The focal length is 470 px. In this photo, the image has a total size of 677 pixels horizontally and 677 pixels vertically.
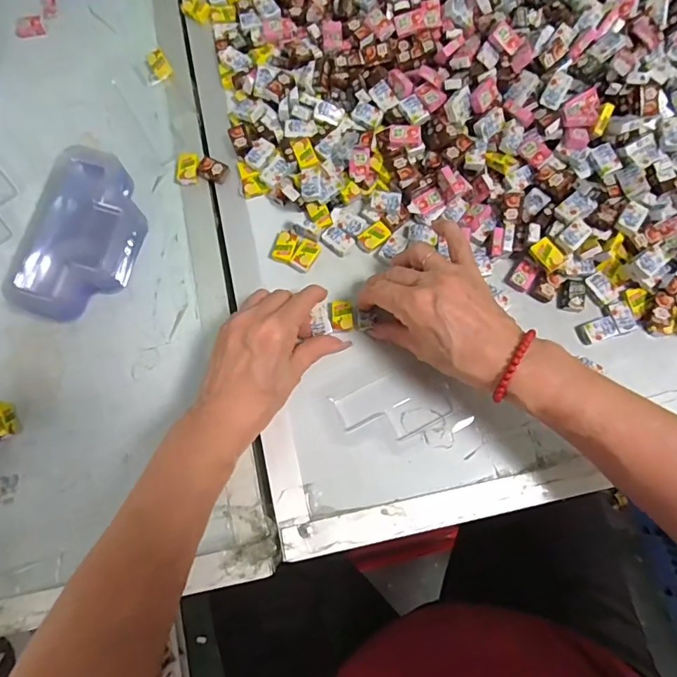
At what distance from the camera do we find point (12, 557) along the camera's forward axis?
1.166 feet

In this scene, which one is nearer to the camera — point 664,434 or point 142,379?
point 664,434

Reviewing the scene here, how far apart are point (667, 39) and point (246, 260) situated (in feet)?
1.385

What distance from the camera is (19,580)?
1.155 ft

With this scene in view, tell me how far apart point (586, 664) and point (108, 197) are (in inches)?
20.18

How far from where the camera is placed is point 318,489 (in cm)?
36.3

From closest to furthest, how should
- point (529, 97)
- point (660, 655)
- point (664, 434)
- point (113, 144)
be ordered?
point (664, 434) < point (529, 97) < point (113, 144) < point (660, 655)

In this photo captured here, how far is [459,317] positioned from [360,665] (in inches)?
11.10

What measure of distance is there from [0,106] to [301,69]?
29.0 centimetres

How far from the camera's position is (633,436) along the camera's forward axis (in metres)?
0.266

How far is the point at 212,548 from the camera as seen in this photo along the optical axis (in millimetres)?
351

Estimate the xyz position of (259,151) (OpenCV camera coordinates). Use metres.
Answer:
(-0.070, -0.166, 0.416)

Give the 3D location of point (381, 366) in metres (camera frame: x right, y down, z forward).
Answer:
(0.035, 0.023, 0.381)

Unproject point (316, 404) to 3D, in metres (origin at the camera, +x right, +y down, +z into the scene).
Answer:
(-0.018, 0.052, 0.374)

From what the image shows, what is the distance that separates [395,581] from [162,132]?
0.919 meters

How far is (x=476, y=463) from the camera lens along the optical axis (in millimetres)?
362

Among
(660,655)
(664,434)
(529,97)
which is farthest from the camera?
(660,655)

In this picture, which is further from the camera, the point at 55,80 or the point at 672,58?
the point at 55,80

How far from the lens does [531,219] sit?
397 millimetres

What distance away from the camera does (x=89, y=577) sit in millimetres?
249

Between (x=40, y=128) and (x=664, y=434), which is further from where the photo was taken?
(x=40, y=128)

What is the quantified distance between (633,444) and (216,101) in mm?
440

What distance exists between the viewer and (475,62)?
397mm
